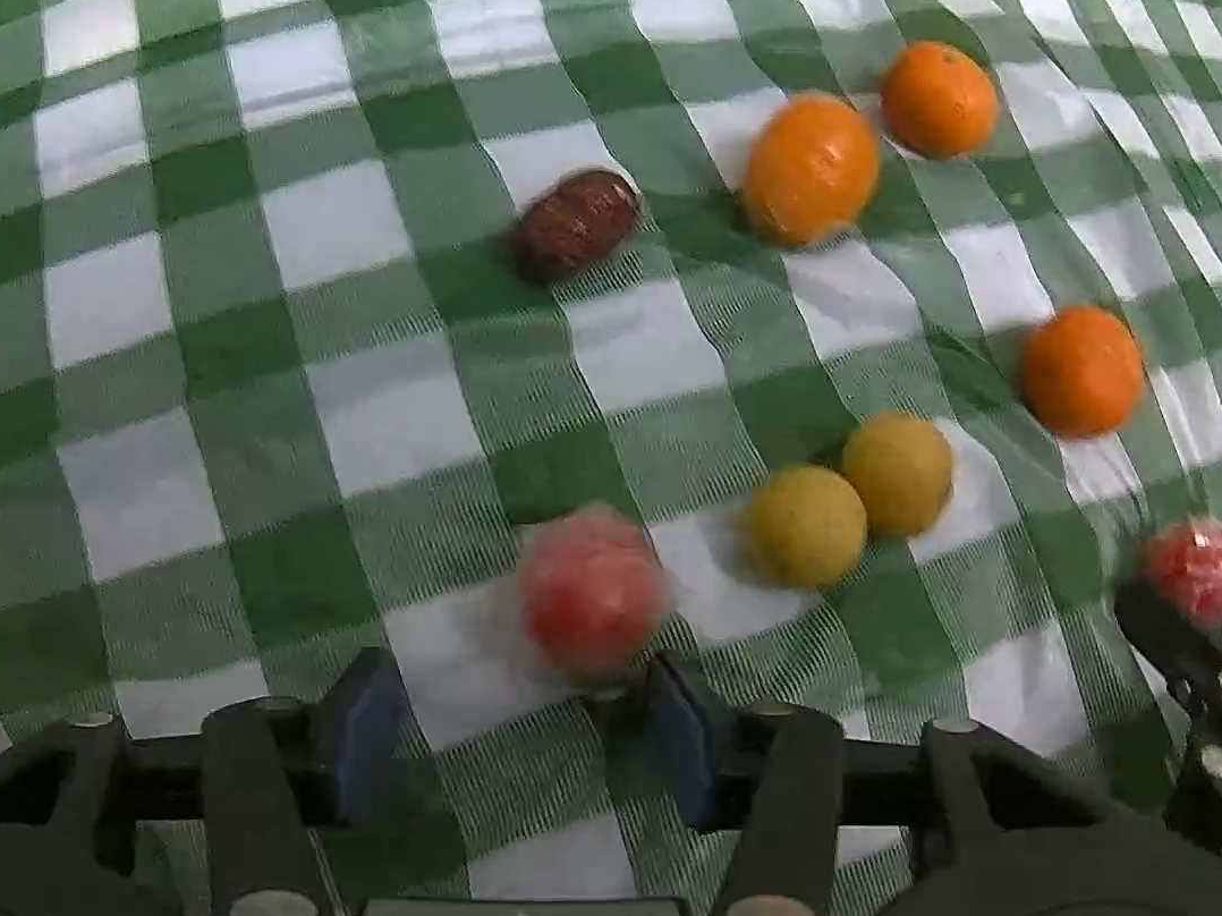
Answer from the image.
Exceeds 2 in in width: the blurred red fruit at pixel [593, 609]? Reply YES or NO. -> NO.
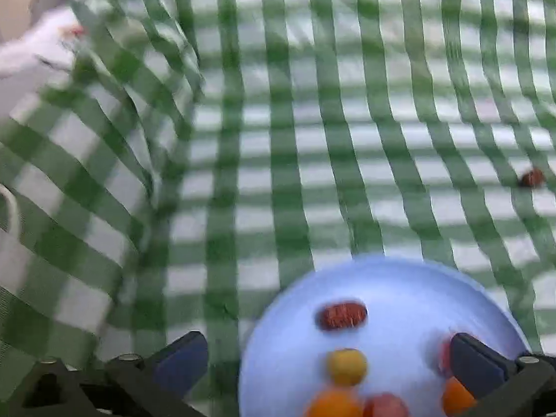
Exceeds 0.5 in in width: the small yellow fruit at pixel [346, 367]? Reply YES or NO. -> YES.
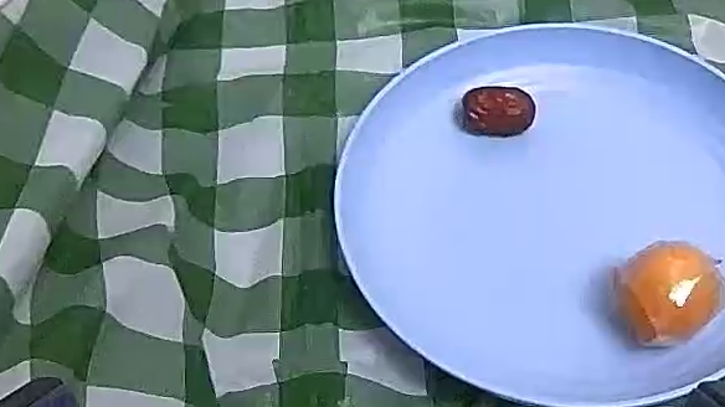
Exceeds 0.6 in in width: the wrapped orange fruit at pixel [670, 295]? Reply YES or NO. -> YES.
